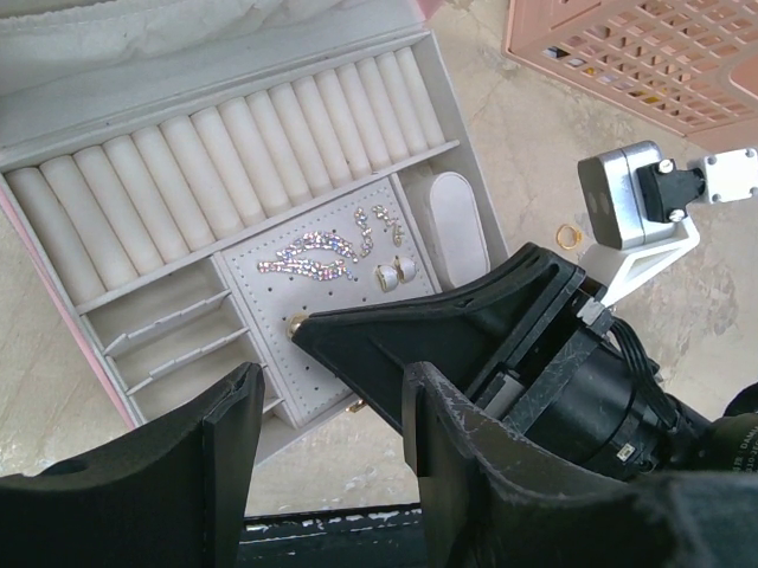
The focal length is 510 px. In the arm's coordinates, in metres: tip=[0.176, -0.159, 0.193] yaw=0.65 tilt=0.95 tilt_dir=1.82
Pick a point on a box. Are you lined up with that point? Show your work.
Box: at (168, 330)
Going straight down, the gripper lands at: (240, 344)
Gap right in the picture ≈ -0.031 m
Gap up in the picture ≈ 0.007 m
Picture right, in the arm's axes = (cos(yaw), sin(yaw)) = (cos(0.65), sin(0.65)) = (0.796, 0.605)
Picture up, in the arm's axes = (-sin(yaw), cos(yaw)) = (-0.605, 0.796)
Move = gap right * picture right + gap up * picture up = -0.031 * (0.796, 0.605) + 0.007 * (-0.605, 0.796) = (-0.029, -0.013) m
New position = tip + move = (0.176, -0.159) + (-0.029, -0.013) = (0.147, -0.172) m
Distance to move = sqrt((-0.029)^2 + (-0.013)^2) = 0.032 m
Lined up (within 0.02 m)? 0.032 >= 0.02, so no
